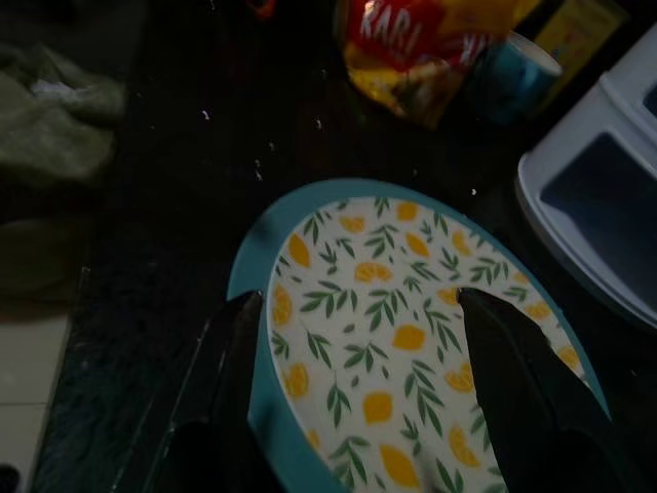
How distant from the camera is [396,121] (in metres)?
0.39

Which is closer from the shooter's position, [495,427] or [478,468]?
[495,427]

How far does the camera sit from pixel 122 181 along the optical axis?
215mm

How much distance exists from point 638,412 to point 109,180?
350 mm

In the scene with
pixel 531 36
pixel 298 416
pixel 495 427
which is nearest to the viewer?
pixel 495 427

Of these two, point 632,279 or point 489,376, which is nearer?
point 489,376

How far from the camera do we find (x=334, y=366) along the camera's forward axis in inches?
7.35

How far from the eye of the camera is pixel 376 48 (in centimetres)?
37.9

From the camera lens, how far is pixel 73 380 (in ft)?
0.49

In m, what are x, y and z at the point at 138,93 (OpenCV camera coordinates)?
(-0.121, -0.093, 0.264)

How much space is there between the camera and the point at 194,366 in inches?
2.96

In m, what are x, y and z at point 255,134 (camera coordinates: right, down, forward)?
(-0.050, -0.074, 0.287)

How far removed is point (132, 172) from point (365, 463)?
18.2 centimetres

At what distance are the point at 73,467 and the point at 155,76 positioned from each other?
0.786 feet

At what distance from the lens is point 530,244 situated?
1.158 ft

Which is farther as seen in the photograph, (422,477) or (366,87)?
(366,87)

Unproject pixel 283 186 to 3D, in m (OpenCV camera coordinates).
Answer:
(-0.028, -0.035, 0.265)

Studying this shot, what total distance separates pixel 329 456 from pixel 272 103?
0.25 metres

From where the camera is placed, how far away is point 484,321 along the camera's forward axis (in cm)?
9.7

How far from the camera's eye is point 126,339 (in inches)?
6.52

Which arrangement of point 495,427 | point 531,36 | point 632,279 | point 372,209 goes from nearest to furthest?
1. point 495,427
2. point 372,209
3. point 632,279
4. point 531,36

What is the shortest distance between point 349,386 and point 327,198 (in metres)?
0.11
